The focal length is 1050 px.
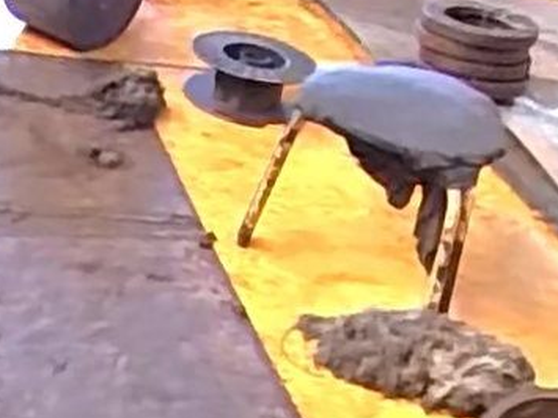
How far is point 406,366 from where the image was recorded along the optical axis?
4.360ft

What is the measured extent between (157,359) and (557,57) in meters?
1.696

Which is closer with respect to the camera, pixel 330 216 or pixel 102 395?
pixel 102 395

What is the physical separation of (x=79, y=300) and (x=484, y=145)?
0.561m

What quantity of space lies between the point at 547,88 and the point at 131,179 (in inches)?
39.22

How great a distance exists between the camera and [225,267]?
59.08 inches

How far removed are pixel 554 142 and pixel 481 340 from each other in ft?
2.513

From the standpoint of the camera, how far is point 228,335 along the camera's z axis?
139.4cm

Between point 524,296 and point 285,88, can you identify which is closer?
point 524,296

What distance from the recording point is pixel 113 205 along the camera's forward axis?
1.651 m

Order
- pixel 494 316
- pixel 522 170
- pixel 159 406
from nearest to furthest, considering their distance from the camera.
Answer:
pixel 159 406, pixel 494 316, pixel 522 170

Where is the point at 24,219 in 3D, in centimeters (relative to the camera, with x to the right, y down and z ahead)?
(-39.1, 1.7, 160.4)

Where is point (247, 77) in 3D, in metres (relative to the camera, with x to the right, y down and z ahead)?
(-0.061, -0.255, 2.045)

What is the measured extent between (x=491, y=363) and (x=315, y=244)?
0.377 m

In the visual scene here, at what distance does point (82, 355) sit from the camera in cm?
130.2

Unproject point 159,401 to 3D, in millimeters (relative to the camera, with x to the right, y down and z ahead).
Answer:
(-140, 223, 1241)

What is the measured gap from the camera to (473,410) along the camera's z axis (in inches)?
51.29

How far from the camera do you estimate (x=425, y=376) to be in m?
1.326

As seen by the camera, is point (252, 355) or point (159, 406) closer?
point (159, 406)

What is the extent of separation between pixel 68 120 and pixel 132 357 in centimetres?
71.2

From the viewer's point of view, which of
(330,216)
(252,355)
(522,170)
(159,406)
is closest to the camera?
(159,406)

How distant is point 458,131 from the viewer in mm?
1364

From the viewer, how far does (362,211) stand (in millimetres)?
1757
